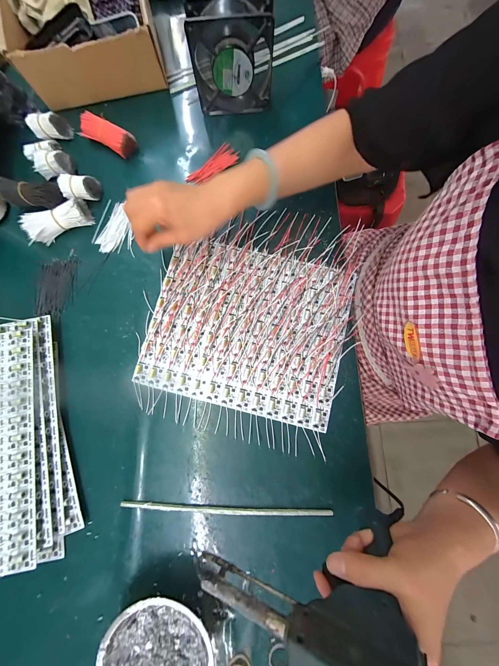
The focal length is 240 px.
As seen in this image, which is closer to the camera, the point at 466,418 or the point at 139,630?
the point at 466,418

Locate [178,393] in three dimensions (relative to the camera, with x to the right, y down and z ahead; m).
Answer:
(-0.103, 0.089, 0.348)

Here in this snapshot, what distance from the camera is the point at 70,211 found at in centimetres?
36.4

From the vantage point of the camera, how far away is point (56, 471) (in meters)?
0.312

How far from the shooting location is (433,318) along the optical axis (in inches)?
9.38

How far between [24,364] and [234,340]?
0.281 m

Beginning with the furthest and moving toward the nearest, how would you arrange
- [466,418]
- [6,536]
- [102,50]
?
[102,50]
[6,536]
[466,418]

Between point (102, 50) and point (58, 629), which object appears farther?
point (102, 50)

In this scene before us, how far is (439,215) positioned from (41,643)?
65.8cm

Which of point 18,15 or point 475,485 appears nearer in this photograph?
point 475,485

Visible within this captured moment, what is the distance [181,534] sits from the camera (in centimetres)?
32.1

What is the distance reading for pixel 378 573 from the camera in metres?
0.198

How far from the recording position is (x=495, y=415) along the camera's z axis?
217 mm

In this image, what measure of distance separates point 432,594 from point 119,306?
0.461m

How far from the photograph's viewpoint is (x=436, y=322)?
0.236 metres

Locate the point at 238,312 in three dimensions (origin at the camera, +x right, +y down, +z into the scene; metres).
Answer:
(-0.018, -0.032, 0.365)

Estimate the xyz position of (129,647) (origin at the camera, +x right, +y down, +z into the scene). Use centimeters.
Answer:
(-14.4, 37.7, 28.4)

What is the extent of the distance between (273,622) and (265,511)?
13.3cm

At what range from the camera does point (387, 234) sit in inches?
17.15

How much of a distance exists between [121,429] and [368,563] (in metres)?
0.324

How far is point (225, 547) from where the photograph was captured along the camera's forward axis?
31.9 cm

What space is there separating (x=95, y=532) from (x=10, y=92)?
0.677 metres

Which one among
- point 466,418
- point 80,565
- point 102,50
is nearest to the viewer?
point 466,418
